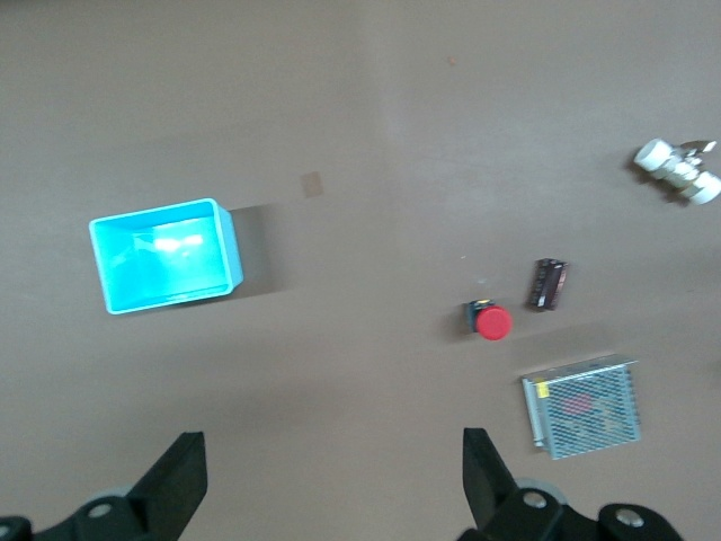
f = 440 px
1. Forward distance along the tool axis, fingertips to the red button @ (493, 321)? Use cm.
31.7 cm.
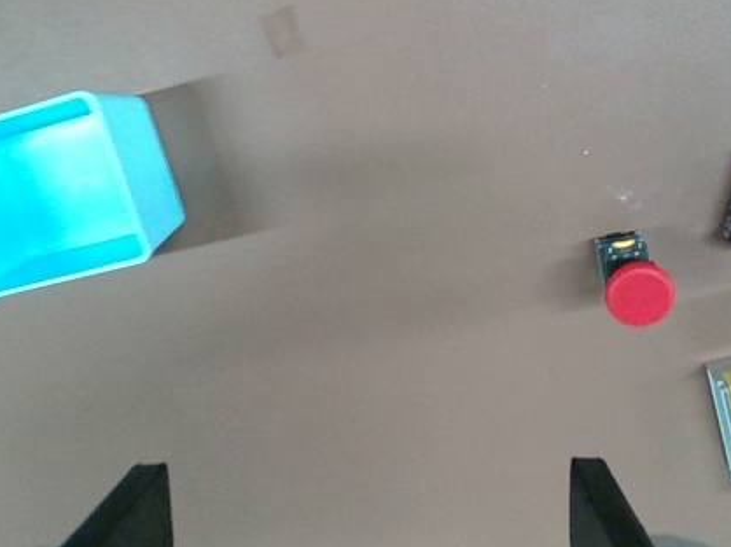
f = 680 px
2. Forward distance along the tool axis, fingertips to the red button @ (639, 290)? Use cm.
22.0 cm.
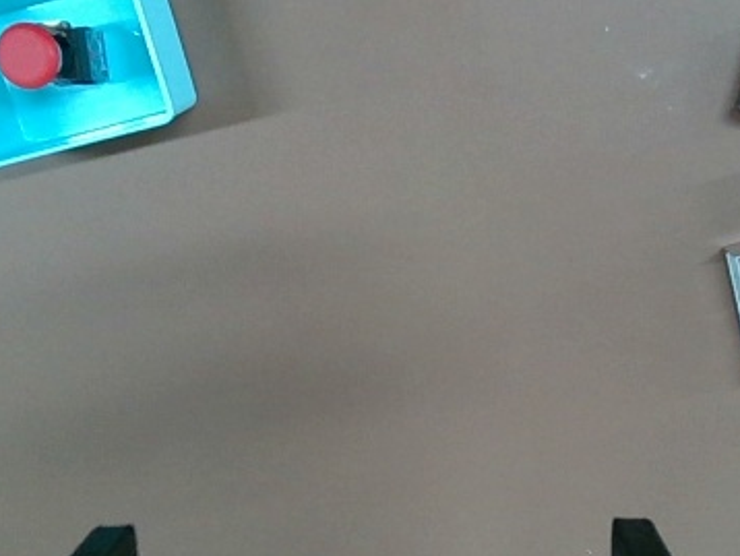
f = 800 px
3. Forward distance along the tool axis, fingertips to the red button @ (25, 48)? Use cm.
31.7 cm.
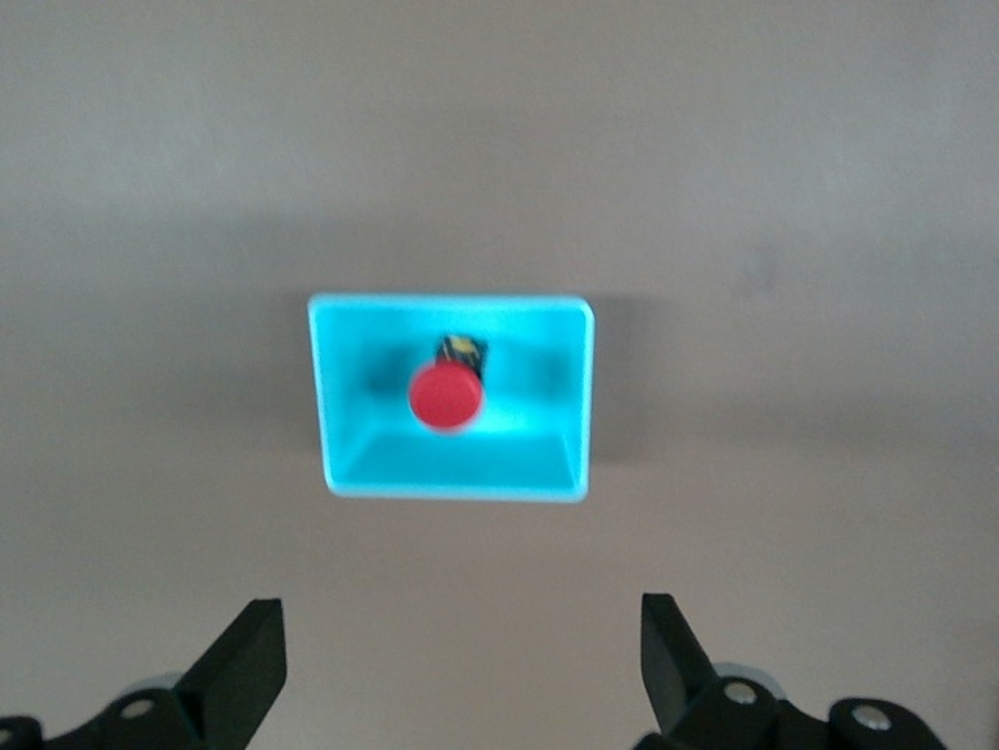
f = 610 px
4. Forward distance along the tool axis, fingertips to the red button @ (445, 389)? Use cm.
14.4 cm.
